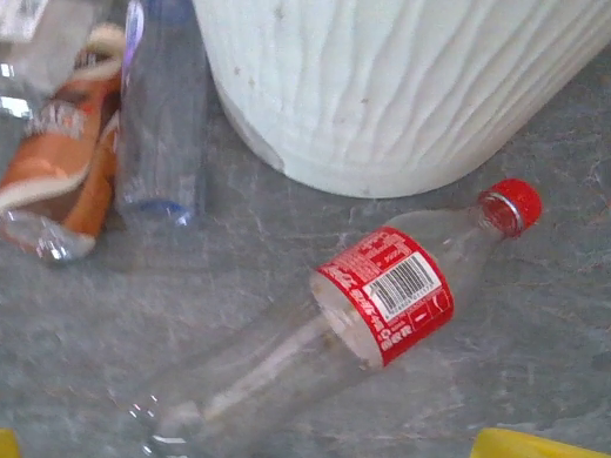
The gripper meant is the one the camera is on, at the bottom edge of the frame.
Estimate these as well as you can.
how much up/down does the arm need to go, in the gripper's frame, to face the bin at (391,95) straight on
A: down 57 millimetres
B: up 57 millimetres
B
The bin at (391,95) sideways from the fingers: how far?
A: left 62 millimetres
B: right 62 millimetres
B
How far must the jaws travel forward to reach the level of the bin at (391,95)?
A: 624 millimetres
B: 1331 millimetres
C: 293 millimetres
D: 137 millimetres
D
